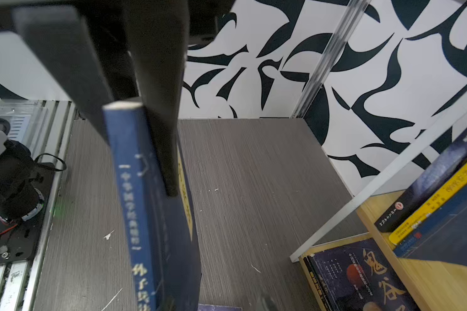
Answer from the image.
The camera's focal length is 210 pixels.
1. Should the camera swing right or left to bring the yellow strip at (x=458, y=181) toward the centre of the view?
right
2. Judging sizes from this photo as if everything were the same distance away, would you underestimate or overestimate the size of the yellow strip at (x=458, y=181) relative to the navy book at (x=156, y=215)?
underestimate
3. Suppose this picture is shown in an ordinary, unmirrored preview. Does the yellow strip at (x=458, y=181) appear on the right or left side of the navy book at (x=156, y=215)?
right
